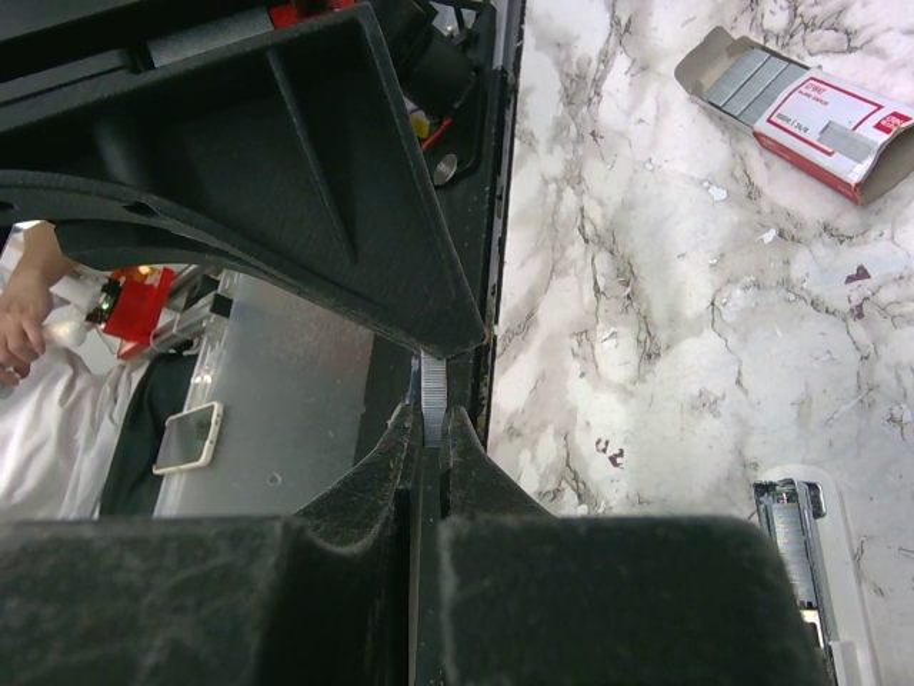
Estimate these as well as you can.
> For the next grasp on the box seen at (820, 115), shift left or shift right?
Right, I think.
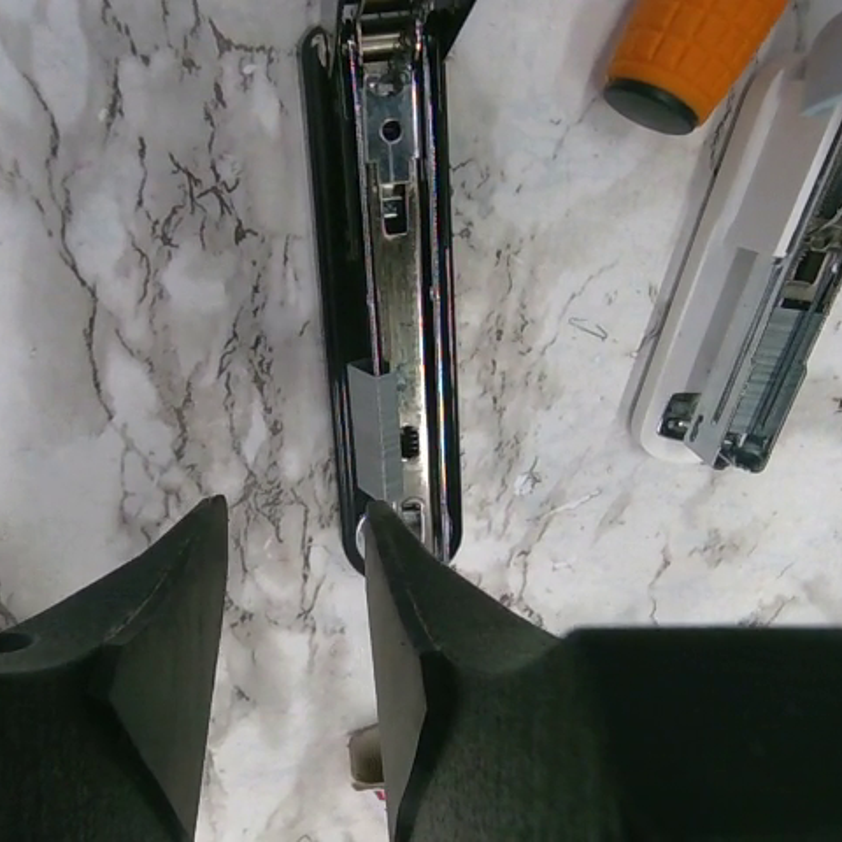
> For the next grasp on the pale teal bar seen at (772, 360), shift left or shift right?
Right, I think.
